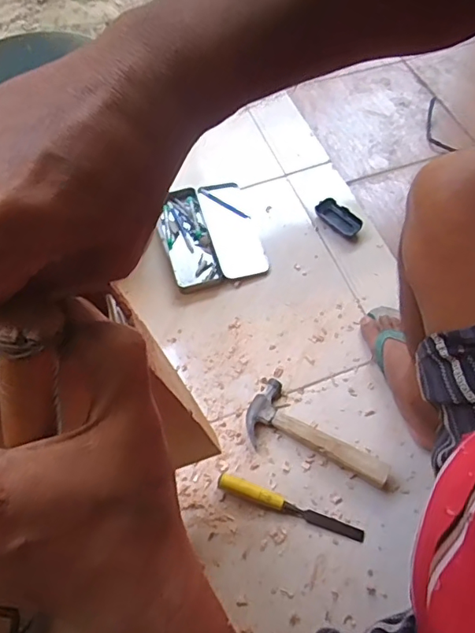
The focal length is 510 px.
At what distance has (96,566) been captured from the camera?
8.36 inches

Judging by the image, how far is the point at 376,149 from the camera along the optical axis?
1279mm

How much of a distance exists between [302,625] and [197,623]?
0.629 metres

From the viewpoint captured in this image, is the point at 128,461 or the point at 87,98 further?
the point at 128,461

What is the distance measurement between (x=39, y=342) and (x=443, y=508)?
359 mm

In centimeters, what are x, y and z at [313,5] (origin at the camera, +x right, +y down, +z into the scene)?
(3.7, -15.1, 23.8)

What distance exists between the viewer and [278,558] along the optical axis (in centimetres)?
80.0

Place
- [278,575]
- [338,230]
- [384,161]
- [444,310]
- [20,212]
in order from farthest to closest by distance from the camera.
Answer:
[384,161]
[338,230]
[278,575]
[444,310]
[20,212]

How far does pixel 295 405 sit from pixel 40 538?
73.4 cm

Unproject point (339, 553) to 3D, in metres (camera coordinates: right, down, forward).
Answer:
(0.157, 0.364, 0.800)

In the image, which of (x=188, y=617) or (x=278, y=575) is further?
(x=278, y=575)

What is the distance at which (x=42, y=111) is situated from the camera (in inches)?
7.36

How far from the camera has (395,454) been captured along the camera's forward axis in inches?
34.19

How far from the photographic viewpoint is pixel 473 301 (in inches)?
20.79

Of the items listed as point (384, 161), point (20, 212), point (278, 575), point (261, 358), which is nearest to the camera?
point (20, 212)

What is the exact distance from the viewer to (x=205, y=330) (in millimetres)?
990

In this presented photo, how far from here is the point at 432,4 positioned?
0.267 m

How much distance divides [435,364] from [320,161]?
0.780 meters

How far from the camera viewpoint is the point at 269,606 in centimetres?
76.9

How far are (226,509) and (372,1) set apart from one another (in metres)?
0.754

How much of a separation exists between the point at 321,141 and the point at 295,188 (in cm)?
17.1

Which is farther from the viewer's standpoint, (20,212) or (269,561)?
(269,561)

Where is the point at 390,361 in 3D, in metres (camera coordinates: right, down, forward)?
(0.266, 0.078, 0.883)
